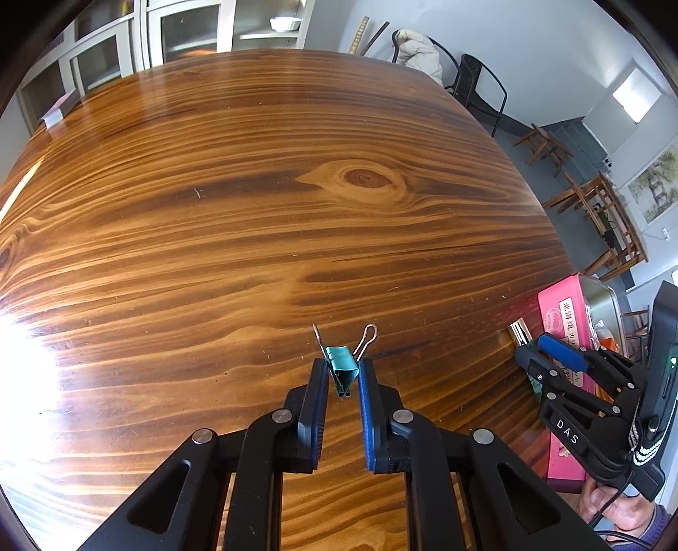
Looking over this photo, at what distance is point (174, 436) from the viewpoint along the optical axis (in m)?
0.117

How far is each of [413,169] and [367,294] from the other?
0.164 meters

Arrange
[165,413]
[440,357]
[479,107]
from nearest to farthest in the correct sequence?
1. [165,413]
2. [440,357]
3. [479,107]

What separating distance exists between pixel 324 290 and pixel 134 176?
21.6 cm

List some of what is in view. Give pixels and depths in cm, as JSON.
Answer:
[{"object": "tin", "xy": [564, 305], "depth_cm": 19.8}, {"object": "teal binder clip", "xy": [342, 367], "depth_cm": 12.5}]

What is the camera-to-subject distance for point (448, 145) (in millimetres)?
301

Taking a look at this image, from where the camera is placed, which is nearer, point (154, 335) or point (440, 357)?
point (154, 335)

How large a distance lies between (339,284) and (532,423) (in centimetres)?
22.5

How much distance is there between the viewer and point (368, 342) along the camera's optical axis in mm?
170

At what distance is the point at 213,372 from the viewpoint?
13.9cm

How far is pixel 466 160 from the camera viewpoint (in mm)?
299

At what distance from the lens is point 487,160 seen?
0.324 m

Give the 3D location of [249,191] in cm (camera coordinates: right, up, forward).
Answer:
(-7.6, 8.7, 19.0)

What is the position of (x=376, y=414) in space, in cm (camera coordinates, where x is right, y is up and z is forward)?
(1.1, -3.9, 8.2)

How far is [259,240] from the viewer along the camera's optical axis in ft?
0.580

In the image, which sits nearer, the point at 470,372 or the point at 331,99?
the point at 470,372

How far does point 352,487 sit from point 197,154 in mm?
301

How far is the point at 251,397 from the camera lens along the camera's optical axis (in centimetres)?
14.0
